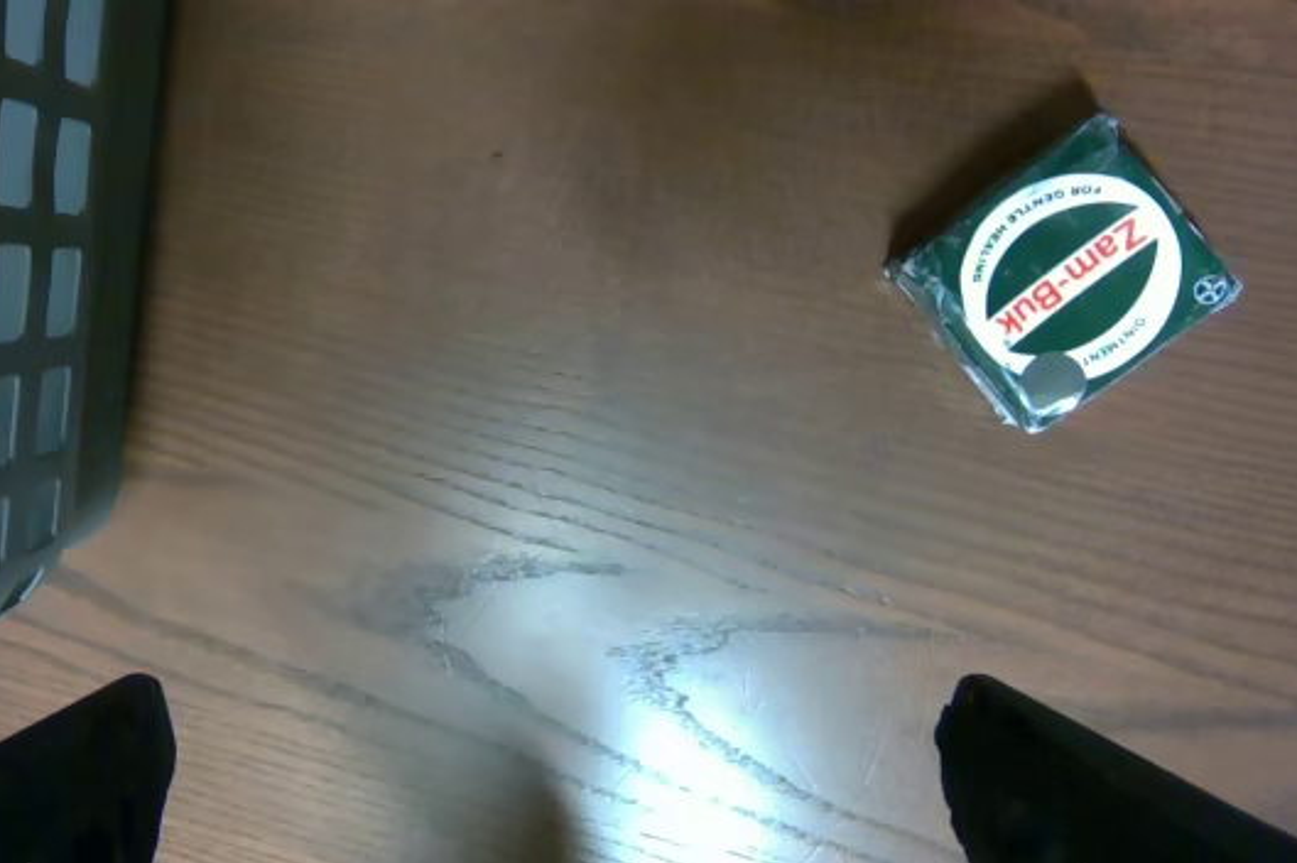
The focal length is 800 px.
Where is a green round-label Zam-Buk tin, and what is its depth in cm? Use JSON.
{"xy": [1072, 273], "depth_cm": 21.5}
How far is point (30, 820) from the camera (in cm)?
7.2
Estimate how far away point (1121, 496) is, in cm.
24.7
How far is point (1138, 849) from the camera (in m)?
0.064
